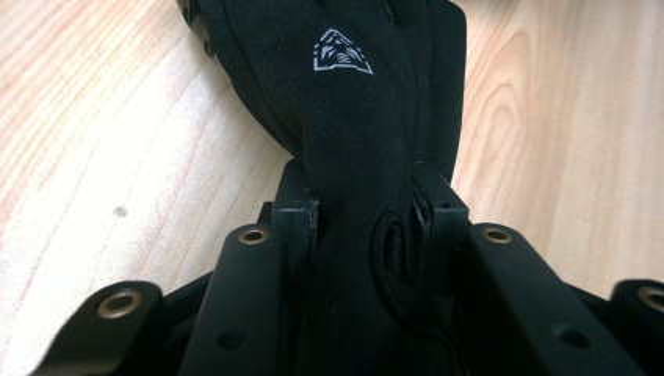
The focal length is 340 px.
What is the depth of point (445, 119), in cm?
12.1
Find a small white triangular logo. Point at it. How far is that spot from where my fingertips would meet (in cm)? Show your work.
Where the fingertips would meet: at (362, 194), depth: about 11.2 cm
Small white triangular logo: at (337, 54), depth: about 9.4 cm
Forward = object depth - fingertip depth = 9.4 - 11.2 = -1.8 cm
Right of the fingertips: about -0.8 cm
Down from the fingertips: about -3.9 cm
Straight-line distance = sqrt(forward^2 + right^2 + down^2) = sqrt((-1.8)^2 + (-0.8)^2 + (-3.9)^2) = 4.4 cm
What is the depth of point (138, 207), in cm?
11.5
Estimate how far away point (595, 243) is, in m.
0.148
